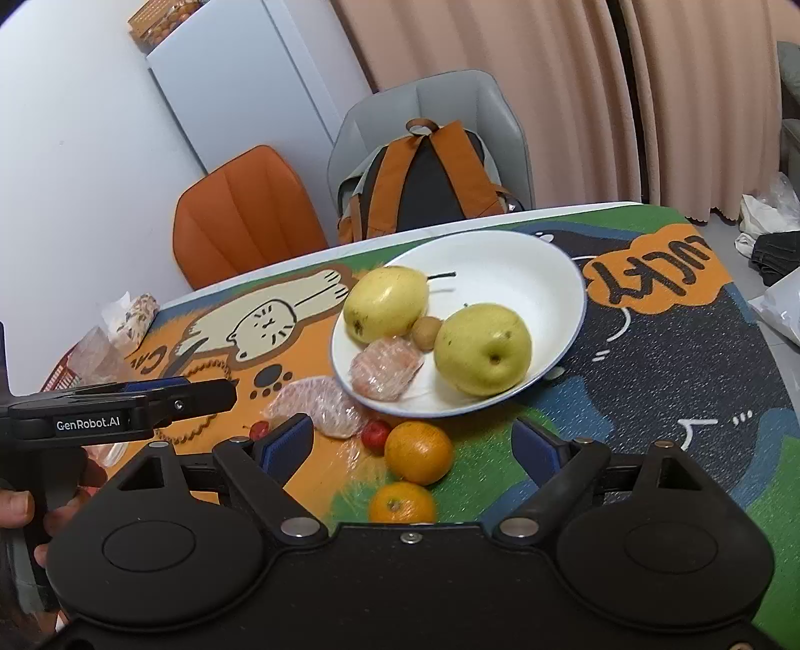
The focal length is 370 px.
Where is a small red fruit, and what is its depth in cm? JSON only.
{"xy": [376, 432], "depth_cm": 25.1}
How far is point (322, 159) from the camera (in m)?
1.032
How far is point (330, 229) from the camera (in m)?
1.124
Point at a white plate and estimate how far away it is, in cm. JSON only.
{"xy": [518, 271], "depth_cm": 32.1}
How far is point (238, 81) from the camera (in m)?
0.858
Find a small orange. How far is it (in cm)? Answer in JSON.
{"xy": [418, 452], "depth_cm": 21.0}
